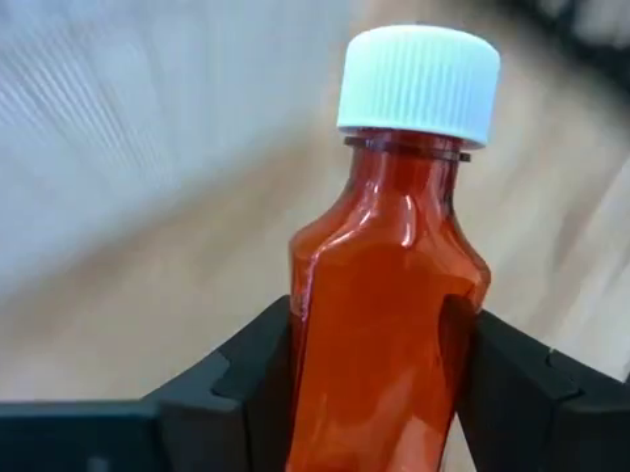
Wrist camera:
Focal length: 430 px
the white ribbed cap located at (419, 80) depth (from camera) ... 76 mm
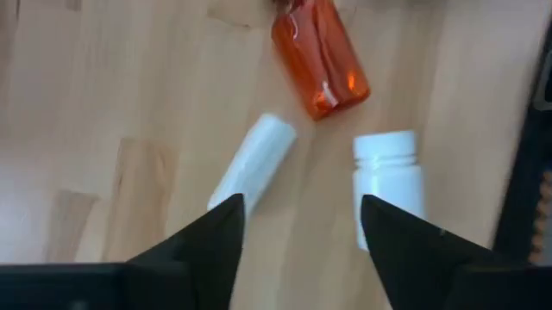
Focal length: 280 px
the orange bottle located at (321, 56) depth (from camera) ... 200 mm
